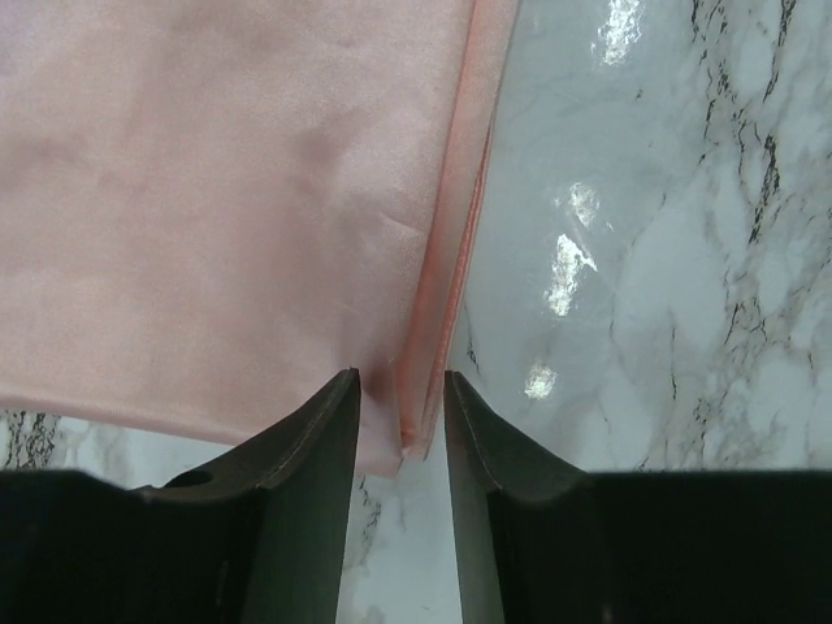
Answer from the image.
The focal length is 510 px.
Distance from the fingertips to the shiny salmon-pink satin napkin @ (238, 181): 0.076 meters.
